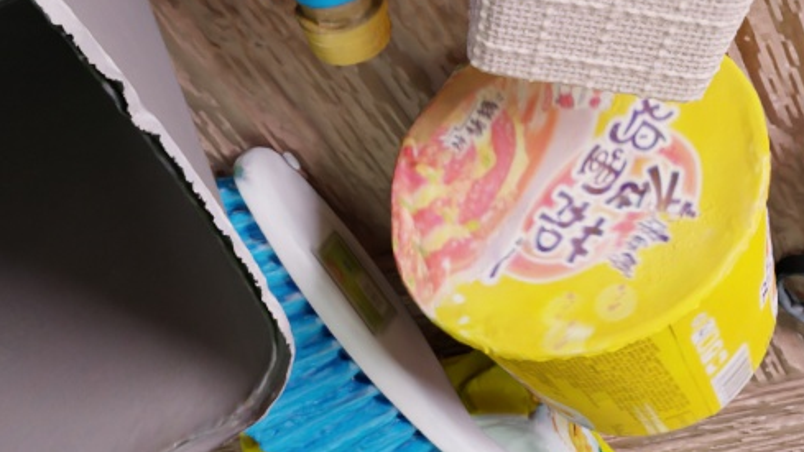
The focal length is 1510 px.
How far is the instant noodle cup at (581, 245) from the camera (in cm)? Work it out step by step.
Opposite edges: (391, 245), (770, 245)
True span ~ 14.1 cm
Span in pixels = 770 - 391 = 379 px
Distance from the camera = focal length * true span / span in pixels = 1510 * 14.1 / 379 = 56.2 cm
